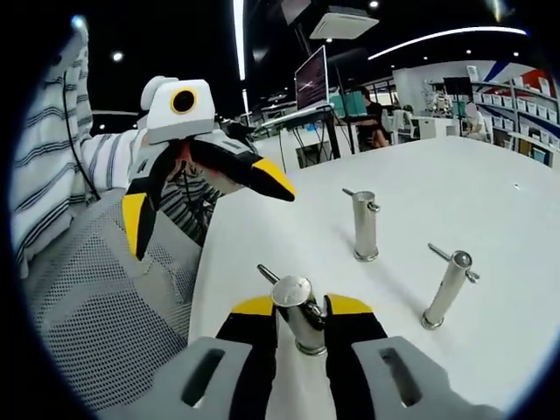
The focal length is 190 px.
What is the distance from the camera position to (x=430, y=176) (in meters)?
0.288

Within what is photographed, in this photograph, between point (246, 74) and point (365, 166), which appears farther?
point (246, 74)

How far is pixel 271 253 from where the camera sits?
21.4 cm

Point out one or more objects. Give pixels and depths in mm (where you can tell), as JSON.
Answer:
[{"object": "held pin", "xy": [295, 293], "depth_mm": 79}, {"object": "cotter pin", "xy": [267, 274]}]

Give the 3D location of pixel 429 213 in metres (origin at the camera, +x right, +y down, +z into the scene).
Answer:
(0.182, -0.001, 0.197)

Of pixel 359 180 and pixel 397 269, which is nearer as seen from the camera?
pixel 397 269

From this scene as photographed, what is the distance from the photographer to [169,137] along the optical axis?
14.6cm

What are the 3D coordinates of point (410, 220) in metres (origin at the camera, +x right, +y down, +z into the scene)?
(0.147, 0.009, 0.196)

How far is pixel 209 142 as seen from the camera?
0.546 feet

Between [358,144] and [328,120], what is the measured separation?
1.563 meters

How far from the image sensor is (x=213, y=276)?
7.70 inches

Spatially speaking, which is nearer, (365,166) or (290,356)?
(290,356)

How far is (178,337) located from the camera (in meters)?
0.138

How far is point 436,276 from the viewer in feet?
0.387

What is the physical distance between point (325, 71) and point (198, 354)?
2.324 ft

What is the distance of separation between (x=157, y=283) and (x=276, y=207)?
0.230m

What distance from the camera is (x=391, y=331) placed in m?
0.095

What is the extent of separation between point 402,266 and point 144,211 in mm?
207
